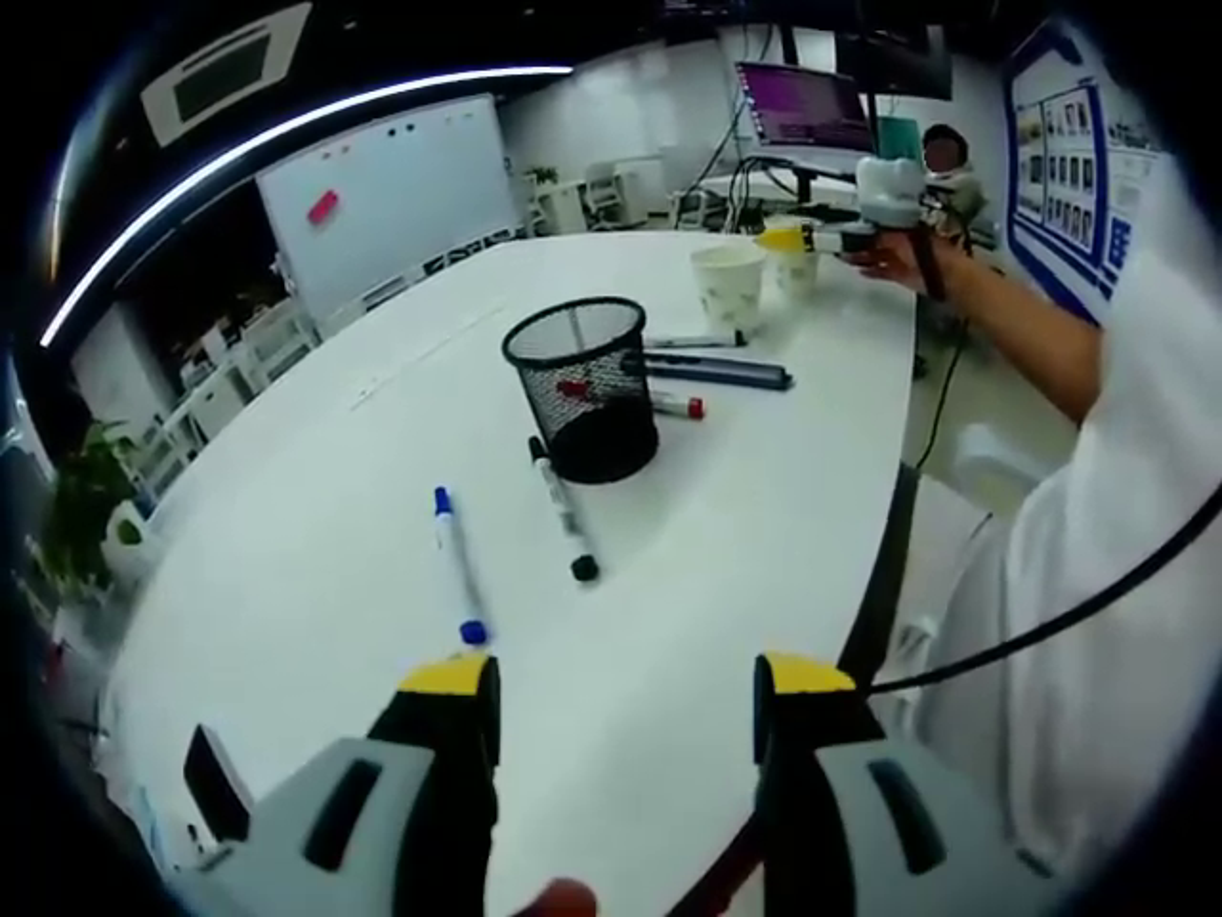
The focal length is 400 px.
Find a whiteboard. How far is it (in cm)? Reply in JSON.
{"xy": [417, 180], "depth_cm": 96.5}
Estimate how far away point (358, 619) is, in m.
0.217
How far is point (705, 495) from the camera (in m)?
0.247
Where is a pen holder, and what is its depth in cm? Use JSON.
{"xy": [596, 323], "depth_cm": 26.4}
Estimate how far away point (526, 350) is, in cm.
24.9
